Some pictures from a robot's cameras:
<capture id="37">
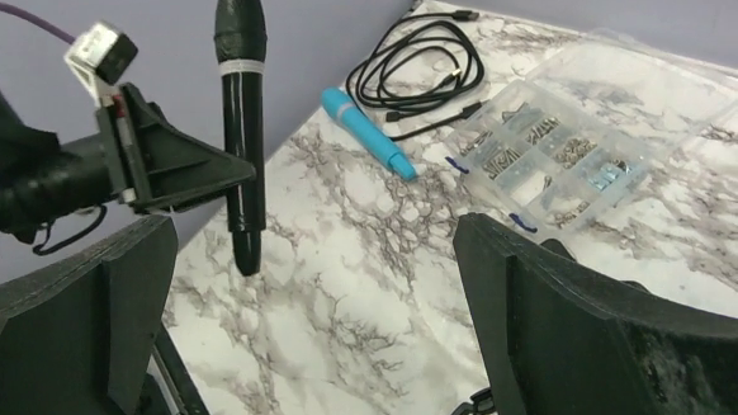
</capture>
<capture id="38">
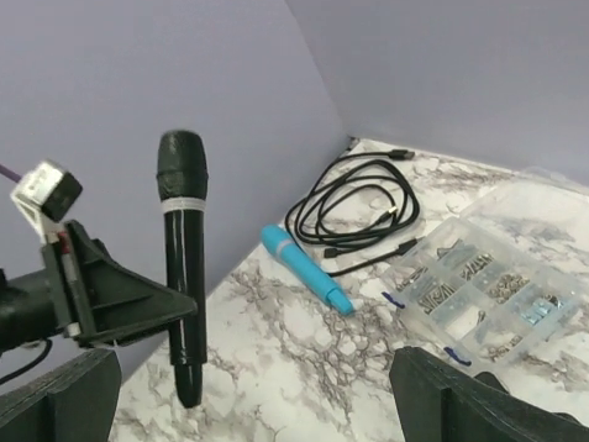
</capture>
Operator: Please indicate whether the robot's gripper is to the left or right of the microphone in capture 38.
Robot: Right
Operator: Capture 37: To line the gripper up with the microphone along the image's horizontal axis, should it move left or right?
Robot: Left
